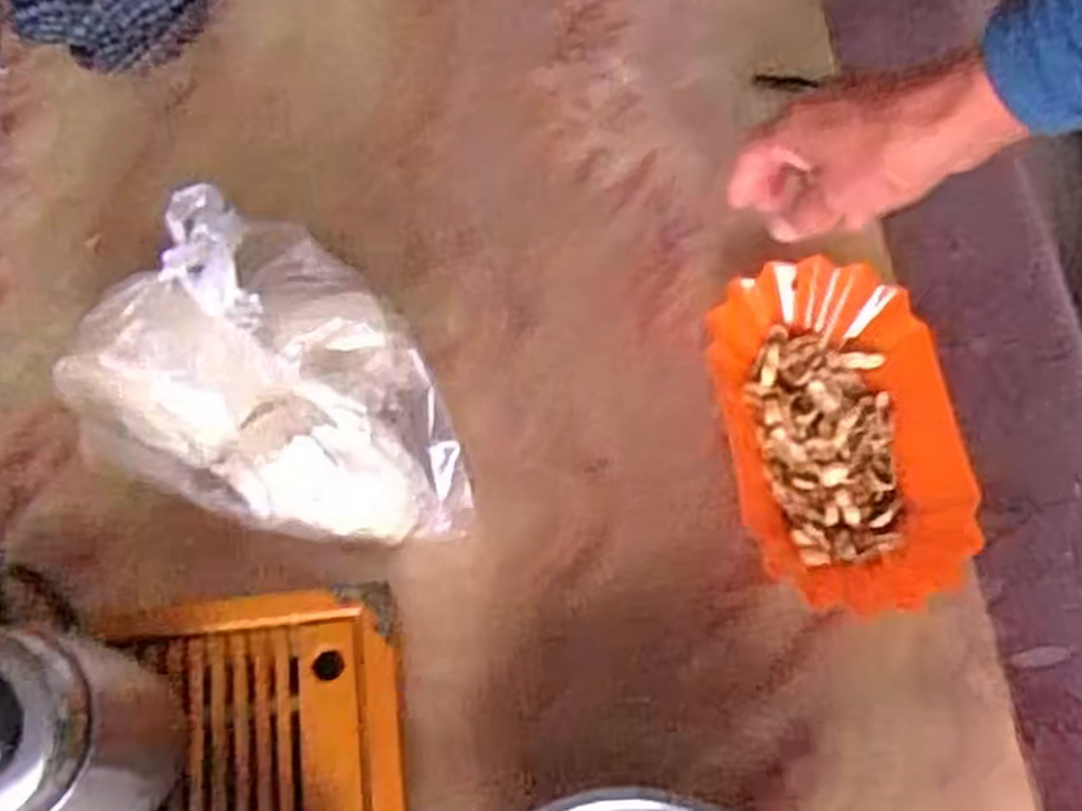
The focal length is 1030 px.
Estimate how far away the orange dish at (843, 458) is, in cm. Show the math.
Endpoints: (792, 259), (893, 611)
True span ≈ 21.9 cm
Apparent span = √((893 - 792)² + (611 - 259)²) = 366 px
Distance from the camera = focal length · true span / apparent span = 1030 · 21.9 / 366 = 61.6 cm
